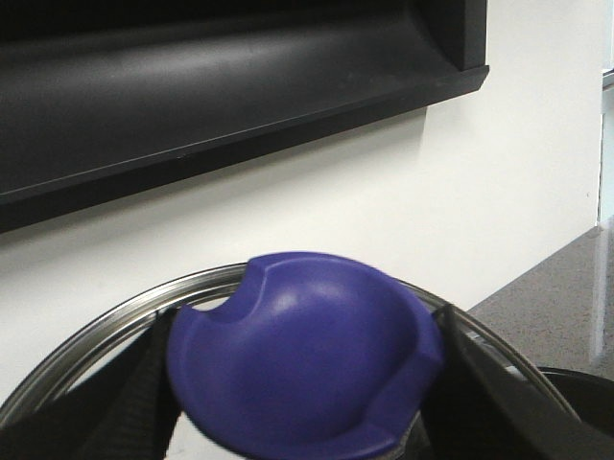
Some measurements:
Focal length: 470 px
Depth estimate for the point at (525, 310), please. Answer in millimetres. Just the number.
618

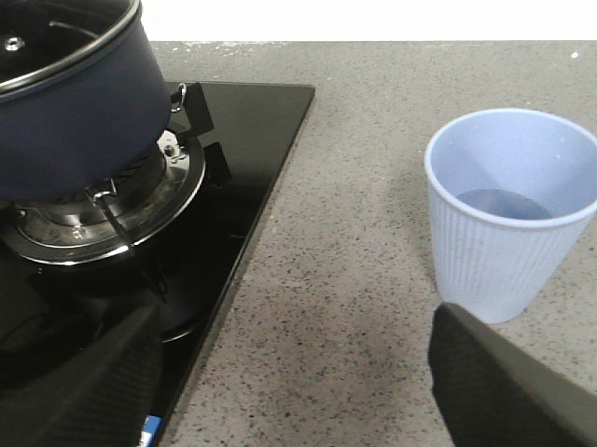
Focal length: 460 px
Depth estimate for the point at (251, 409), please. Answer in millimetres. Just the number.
257

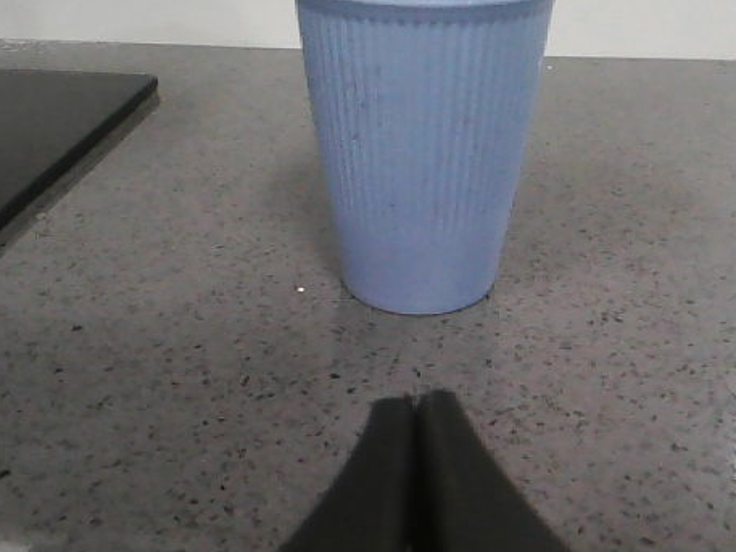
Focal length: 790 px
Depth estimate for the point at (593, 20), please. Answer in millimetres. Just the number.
518

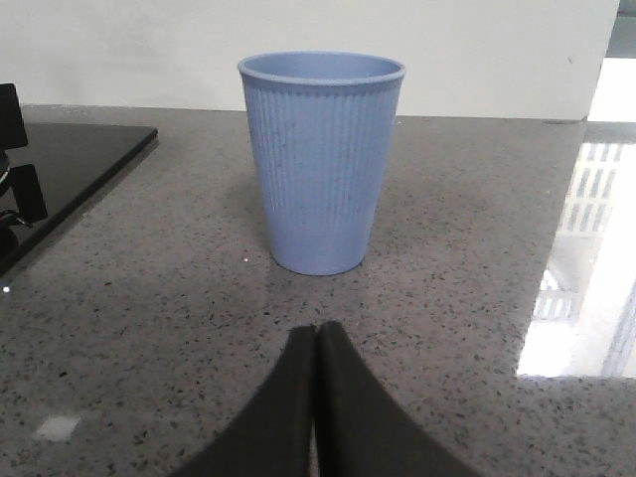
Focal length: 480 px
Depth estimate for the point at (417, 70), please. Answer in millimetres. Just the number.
525

